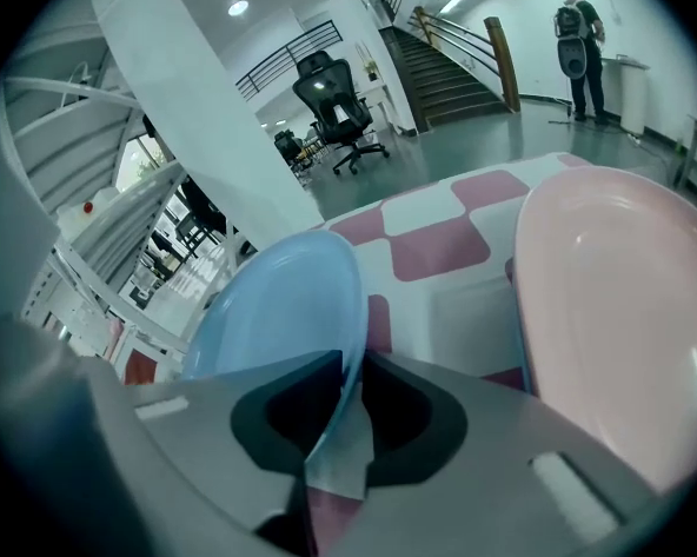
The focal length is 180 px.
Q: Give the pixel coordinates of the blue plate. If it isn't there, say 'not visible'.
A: (278, 313)
